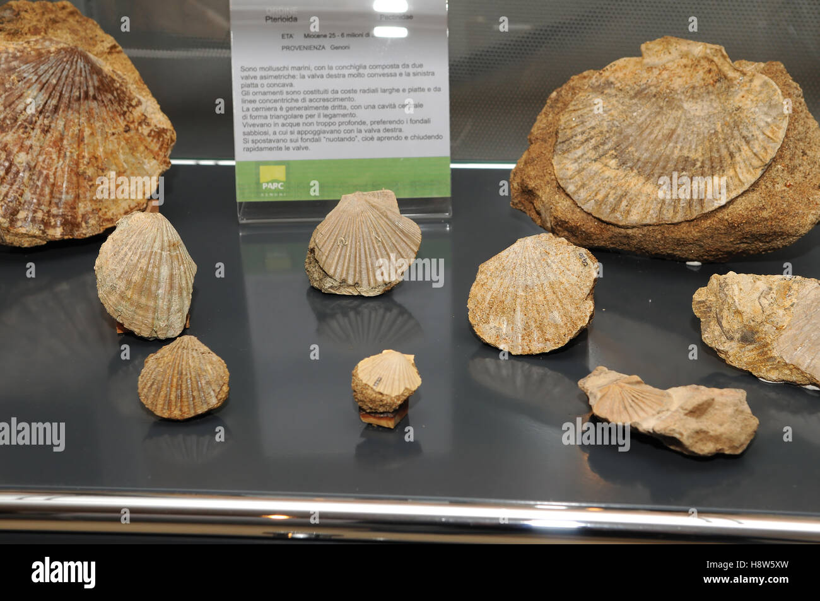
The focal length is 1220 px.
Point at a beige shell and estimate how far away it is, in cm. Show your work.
Position in the image: (667, 134)
Edge pixels: (556, 171), (782, 96)
Size in pixels = sqrt((782 - 556)^2 + (171 - 96)^2) = 238 px
Real size ≈ 15.0 cm
Distance from the camera = focal length * real size / size in pixels = 1220 * 15.0 / 238 = 76.9 cm
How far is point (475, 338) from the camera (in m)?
0.718
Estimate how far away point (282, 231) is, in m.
0.835
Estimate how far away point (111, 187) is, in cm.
79.8
